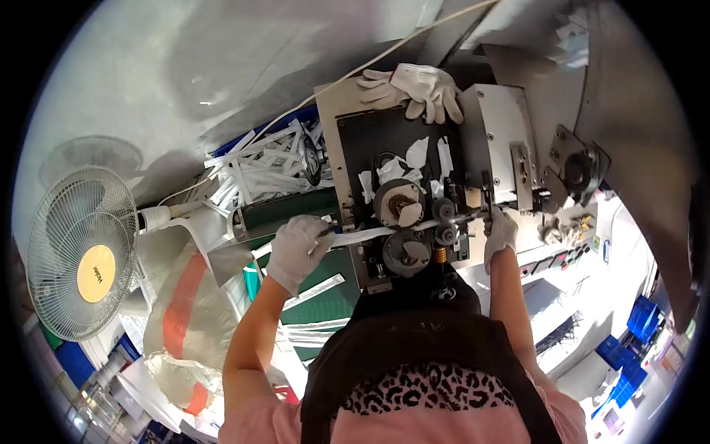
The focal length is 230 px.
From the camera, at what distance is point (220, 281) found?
1.656ft

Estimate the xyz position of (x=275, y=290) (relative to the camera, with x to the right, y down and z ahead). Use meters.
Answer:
(-0.134, 0.085, 0.338)

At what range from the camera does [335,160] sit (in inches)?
18.75

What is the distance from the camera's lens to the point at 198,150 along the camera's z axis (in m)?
0.71

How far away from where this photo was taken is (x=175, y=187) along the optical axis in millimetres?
1096

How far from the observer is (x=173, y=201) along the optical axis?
3.462 ft

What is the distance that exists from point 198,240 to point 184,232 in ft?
1.11

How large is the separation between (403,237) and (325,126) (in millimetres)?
286

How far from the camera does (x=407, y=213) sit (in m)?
0.37

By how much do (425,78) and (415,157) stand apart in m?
0.18

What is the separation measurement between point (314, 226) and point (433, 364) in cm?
28.4

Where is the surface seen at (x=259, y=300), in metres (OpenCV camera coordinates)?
(-0.157, 0.099, 0.321)

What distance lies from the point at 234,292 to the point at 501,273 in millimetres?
912

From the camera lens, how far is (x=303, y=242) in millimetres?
358

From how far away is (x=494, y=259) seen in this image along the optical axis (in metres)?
0.35

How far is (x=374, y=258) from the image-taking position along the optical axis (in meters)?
0.48

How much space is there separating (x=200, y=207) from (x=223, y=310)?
45.0 cm

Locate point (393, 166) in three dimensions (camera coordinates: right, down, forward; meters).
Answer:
(0.070, -0.144, 0.451)
